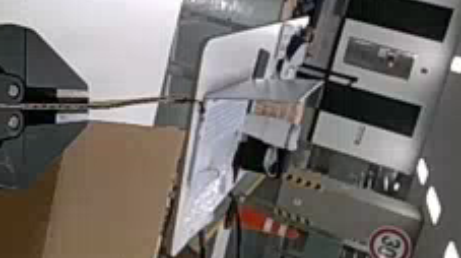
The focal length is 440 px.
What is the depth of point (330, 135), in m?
11.097
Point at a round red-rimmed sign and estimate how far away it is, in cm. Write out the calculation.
Pixel: (390, 244)
Endpoints: (370, 245), (411, 245)
Size in pixels = 411 - 370 = 41 px
Physical size ≈ 43.3 cm
Distance = focal length × physical size / size in pixels = 440 × 43.3 / 41 = 464.7 cm
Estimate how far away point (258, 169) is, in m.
1.618
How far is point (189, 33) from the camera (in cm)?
257.2
